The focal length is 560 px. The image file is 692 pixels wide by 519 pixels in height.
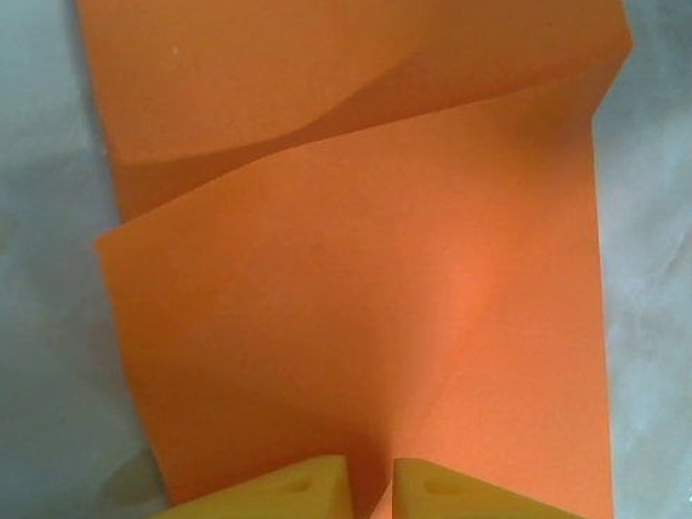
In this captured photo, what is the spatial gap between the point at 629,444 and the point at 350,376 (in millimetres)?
79

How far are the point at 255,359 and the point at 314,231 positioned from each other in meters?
0.02

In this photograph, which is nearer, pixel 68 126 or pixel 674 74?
pixel 68 126

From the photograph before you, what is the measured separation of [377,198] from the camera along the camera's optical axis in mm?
92

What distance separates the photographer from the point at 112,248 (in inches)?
2.95

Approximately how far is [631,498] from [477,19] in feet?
0.38

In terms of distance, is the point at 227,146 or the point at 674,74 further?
the point at 674,74

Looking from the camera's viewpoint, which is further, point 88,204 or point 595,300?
point 595,300

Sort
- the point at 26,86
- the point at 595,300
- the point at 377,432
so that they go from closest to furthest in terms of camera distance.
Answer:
the point at 26,86
the point at 377,432
the point at 595,300

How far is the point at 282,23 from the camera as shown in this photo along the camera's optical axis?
8.4cm

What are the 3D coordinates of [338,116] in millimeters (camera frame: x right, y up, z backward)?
(-1, 22, -88)

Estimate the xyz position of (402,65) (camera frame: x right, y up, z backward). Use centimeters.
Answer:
(0.9, 3.2, -9.3)

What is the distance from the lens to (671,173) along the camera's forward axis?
12.8 cm

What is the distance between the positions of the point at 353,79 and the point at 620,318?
3.20 inches

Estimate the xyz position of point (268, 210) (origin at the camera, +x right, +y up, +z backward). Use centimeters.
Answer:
(-1.1, 0.7, -8.4)

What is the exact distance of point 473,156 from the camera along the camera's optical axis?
0.10 meters

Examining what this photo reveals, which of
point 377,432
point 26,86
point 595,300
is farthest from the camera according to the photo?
point 595,300

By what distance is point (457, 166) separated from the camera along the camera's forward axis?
3.87 inches

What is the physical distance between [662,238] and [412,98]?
75 mm

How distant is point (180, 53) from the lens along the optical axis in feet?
0.25

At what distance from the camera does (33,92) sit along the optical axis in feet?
0.23

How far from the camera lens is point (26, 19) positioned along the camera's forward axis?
0.227 ft

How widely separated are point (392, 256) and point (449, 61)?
3.6 cm
